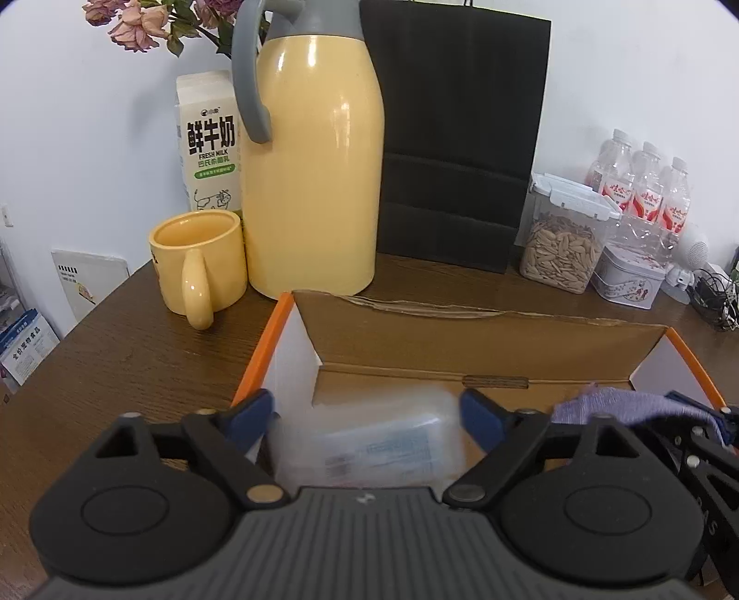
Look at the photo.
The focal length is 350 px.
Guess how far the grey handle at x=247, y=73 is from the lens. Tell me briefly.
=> The camera is 18.7 centimeters from the grey handle at x=247, y=73.
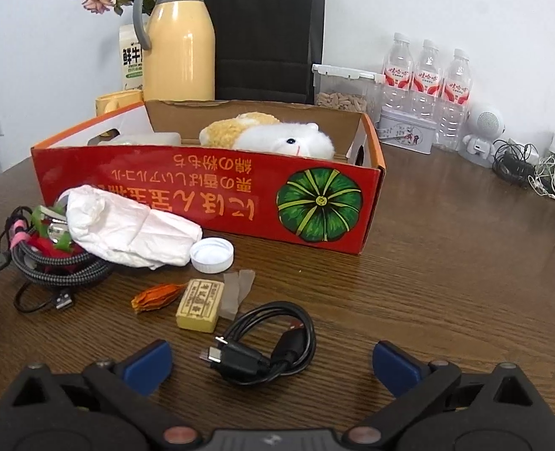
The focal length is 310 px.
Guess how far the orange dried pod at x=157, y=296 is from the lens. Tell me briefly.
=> The camera is 17.2 centimeters from the orange dried pod at x=157, y=296.
